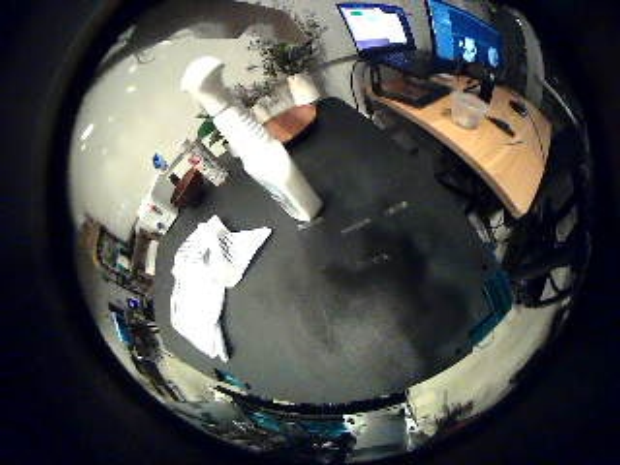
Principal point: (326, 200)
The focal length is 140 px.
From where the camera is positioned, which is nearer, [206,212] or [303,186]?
[303,186]

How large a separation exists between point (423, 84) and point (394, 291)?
2.606 feet

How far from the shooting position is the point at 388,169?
28.4cm

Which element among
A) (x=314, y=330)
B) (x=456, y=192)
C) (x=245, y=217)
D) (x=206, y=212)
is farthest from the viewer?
(x=456, y=192)

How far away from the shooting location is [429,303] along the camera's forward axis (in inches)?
5.74

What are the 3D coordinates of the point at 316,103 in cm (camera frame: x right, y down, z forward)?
(-5.7, -41.1, 57.1)

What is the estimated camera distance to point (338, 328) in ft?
0.53

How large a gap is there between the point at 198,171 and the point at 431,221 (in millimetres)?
733

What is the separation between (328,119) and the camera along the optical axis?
0.47 m

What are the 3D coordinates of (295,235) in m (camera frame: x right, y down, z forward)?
(-0.064, 0.071, 0.263)

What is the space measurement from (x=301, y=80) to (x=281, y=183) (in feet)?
1.59

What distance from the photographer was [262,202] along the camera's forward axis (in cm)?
33.5

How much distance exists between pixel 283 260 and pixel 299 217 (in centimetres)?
8.3

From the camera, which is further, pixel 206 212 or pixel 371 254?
pixel 206 212

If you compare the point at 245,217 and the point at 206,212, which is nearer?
the point at 245,217

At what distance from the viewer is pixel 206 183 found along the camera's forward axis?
50.9 cm

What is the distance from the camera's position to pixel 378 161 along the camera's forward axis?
30.2cm

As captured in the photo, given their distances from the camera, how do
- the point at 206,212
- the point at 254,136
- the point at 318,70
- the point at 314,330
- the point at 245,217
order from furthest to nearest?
the point at 318,70 → the point at 206,212 → the point at 245,217 → the point at 314,330 → the point at 254,136

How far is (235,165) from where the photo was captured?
0.49 metres

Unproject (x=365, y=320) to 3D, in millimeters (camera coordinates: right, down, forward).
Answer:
(49, 171, 160)

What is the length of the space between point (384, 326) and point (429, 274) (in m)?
0.10

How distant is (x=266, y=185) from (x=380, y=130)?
0.33m

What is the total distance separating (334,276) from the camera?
0.678 feet
